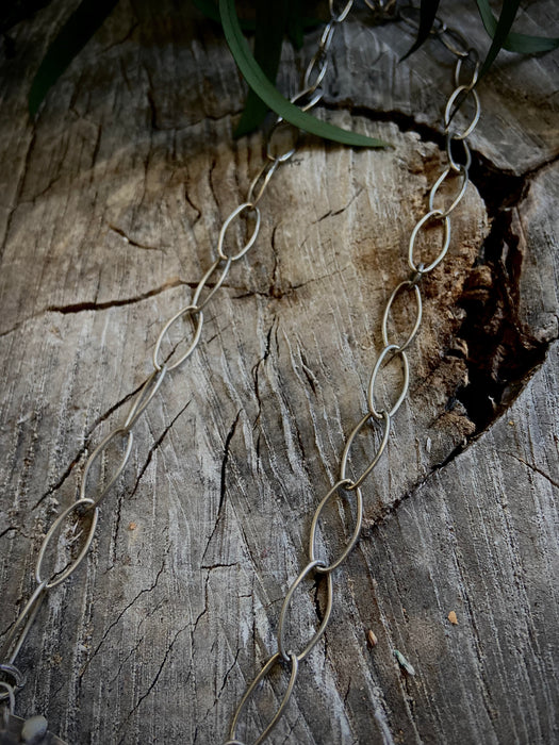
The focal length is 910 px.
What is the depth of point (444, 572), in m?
0.13
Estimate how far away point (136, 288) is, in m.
0.15
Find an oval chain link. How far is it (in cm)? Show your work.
Position in the image: (286, 606)
Edges: (288, 661), (319, 560)
Size in pixels = sqrt((319 - 288)**2 + (661 - 560)**2) = 106 px
Actual size ~ 1.5 cm
Depth = focal length * actual size / size in pixels = 910 * 1.5 / 106 = 12.9 cm
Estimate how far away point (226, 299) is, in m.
0.15
